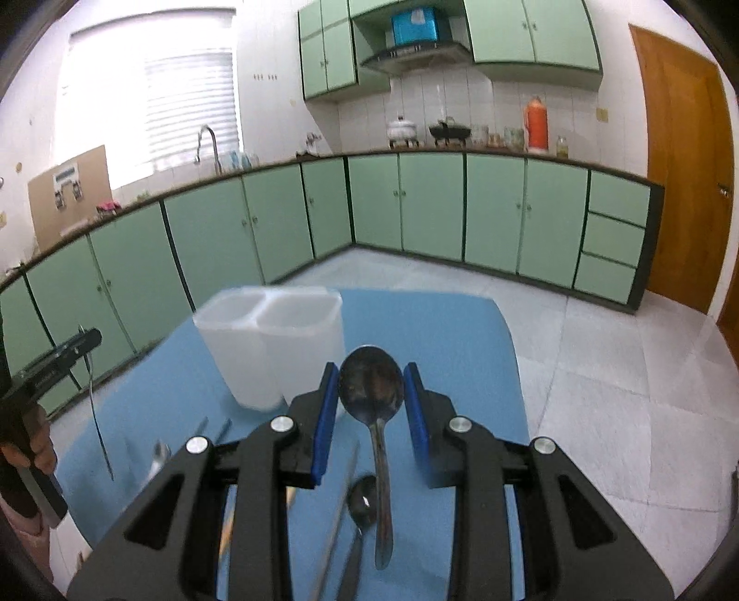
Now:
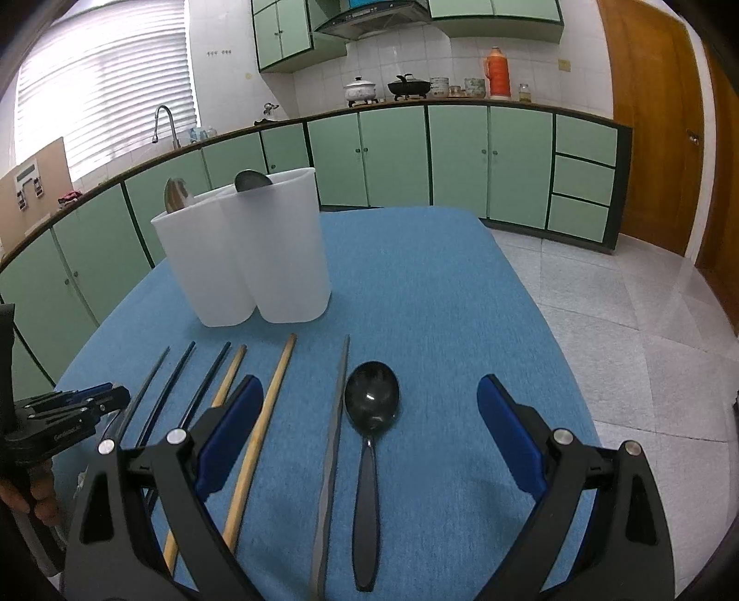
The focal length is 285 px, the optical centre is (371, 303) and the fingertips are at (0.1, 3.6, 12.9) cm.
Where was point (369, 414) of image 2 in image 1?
[364, 515]
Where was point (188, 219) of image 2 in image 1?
[230, 335]
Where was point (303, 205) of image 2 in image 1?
[330, 341]
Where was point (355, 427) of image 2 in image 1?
[353, 521]
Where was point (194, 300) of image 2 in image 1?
[231, 382]
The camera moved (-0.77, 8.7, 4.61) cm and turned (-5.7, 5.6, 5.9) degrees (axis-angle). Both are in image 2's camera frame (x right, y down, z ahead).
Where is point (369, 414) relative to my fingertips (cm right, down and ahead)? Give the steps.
In image 1: (364, 515)
Lens distortion: too large to triangulate
Depth ≈ 15.1 cm
Right of the camera ≈ -0.1 cm
Down from the camera ≈ 6.2 cm
Offset = (right, down, depth) - fingertips = (-0.1, 6.2, 15.1) - (0.1, 3.6, 12.9) = (-0.2, 2.6, 2.2) cm
If I closed now, would that point be between the fingertips? no
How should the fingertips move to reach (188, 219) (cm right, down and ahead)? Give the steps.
In image 1: (230, 335)
Lens distortion: too large to triangulate
Depth ≈ 18.5 cm
Right of the camera ≈ -14.6 cm
Down from the camera ≈ -6.7 cm
Offset = (right, down, depth) - fingertips = (-14.6, -6.7, 18.5) - (0.1, 3.6, 12.9) = (-14.7, -10.3, 5.6) cm
If I closed now, would that point be between the fingertips? no
